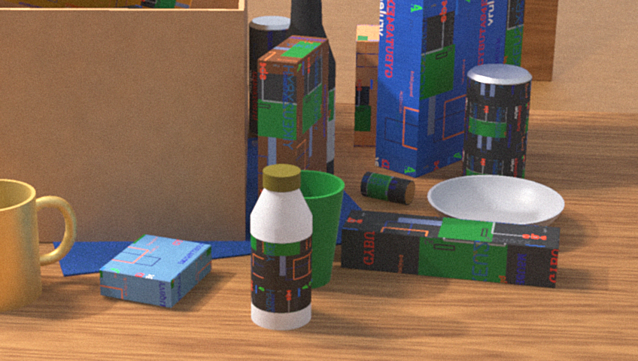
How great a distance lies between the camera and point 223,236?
121.2 cm

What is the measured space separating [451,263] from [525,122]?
0.827 feet

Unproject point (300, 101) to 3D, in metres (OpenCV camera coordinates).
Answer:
(-0.016, -0.069, 1.133)

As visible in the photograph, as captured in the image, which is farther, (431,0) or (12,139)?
(431,0)

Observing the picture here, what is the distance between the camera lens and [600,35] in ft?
15.38

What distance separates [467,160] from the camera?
1.35 m

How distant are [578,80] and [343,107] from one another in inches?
104.47

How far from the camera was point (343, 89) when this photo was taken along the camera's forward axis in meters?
4.01

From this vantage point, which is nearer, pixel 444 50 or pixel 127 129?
pixel 127 129

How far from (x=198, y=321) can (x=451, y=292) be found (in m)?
0.22

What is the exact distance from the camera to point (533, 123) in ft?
5.14

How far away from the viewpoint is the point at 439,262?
1.14 meters

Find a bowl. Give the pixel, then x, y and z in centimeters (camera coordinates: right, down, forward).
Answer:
[496, 200], at (17.8, 2.0, 130.0)

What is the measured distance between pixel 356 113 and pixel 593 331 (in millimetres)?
486

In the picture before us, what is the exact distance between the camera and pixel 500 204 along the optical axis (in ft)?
4.25

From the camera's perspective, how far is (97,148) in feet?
3.86

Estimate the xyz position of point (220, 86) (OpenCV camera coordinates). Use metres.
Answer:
(-0.088, -0.085, 1.160)

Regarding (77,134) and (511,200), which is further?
(511,200)
